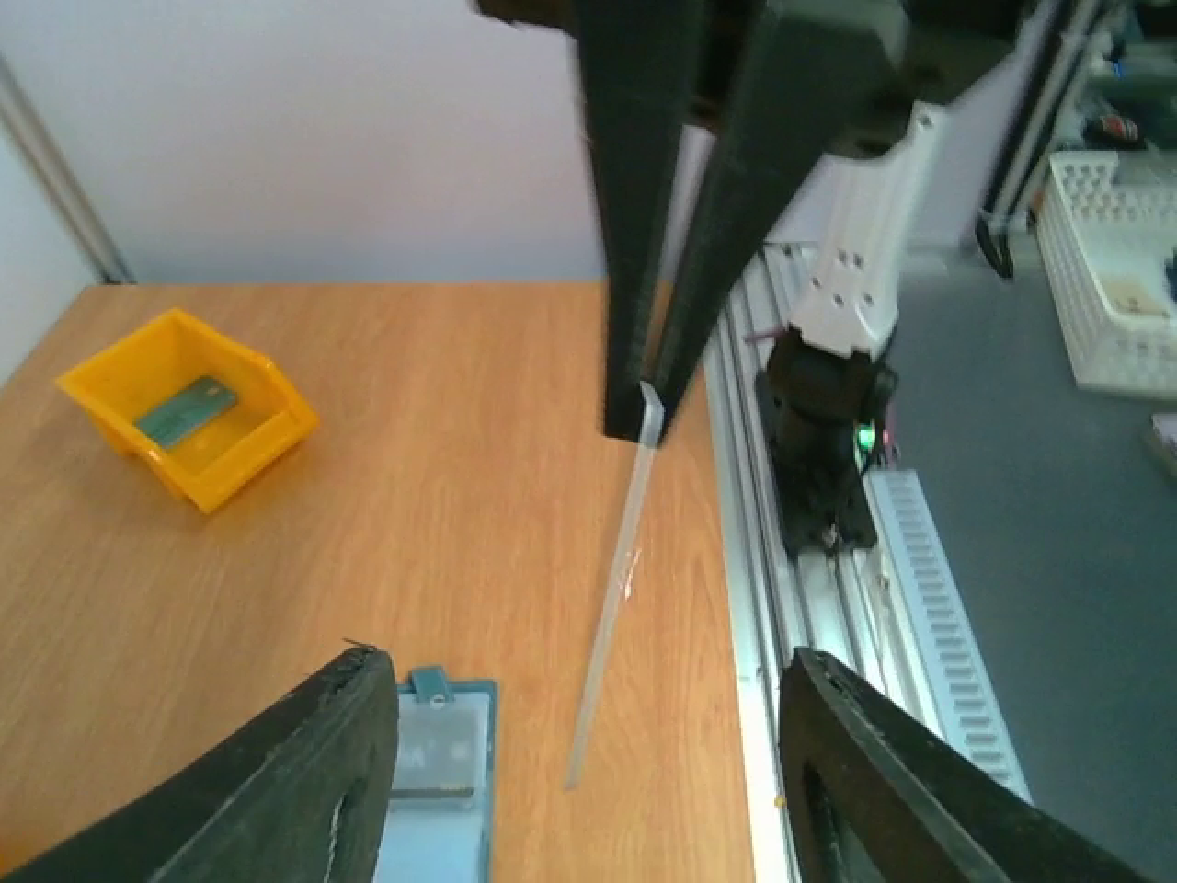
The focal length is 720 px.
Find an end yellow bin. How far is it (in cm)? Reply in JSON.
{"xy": [181, 396], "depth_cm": 67.9}
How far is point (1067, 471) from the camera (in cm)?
58.9
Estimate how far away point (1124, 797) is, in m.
0.426
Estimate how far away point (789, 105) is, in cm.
11.0
